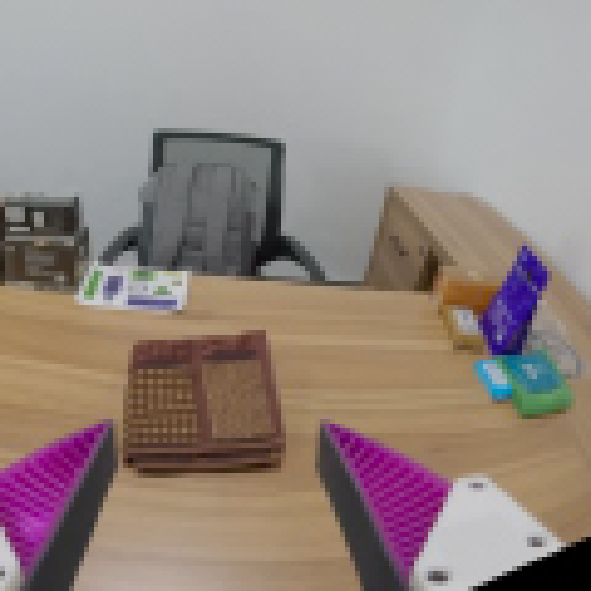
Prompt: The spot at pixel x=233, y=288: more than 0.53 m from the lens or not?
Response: Yes.

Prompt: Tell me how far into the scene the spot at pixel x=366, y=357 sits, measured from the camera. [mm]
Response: ~701 mm.

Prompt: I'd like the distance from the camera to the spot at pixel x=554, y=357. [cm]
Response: ~78.4 cm.

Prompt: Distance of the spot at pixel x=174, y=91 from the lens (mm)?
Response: ~1601 mm.

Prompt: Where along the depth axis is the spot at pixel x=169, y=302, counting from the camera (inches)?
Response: ~28.5 in.

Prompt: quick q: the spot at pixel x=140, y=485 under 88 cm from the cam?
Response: Yes.

